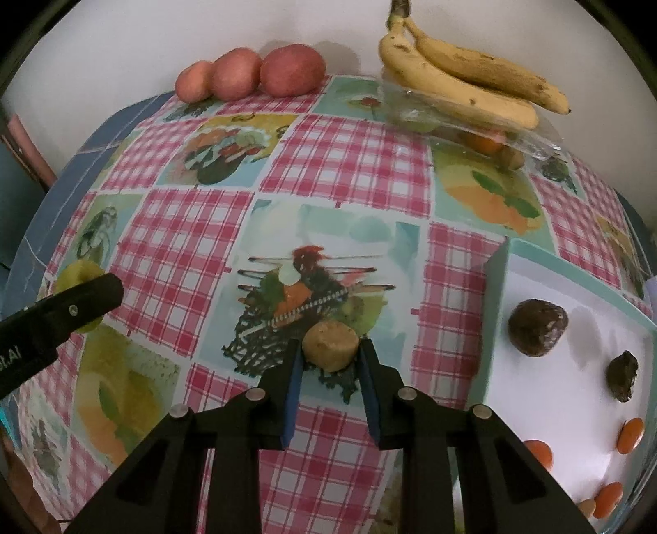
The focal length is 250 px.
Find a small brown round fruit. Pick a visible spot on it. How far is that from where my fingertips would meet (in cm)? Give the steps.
Where the fingertips would meet: pixel (329, 351), depth: about 12.9 cm
Small brown round fruit: pixel (329, 345), depth: about 11.2 cm
Ahead = object depth - fingertip depth = 11.2 - 12.9 = -1.7 cm
Right of the fingertips: about 0.0 cm
Down from the fingertips: about -0.8 cm
Total distance = sqrt(ahead^2 + right^2 + down^2) = sqrt((-1.7)^2 + 0.0^2 + (-0.8)^2) = 1.9 cm
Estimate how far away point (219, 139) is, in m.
0.20
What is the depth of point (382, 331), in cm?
13.4
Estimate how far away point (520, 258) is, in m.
0.12
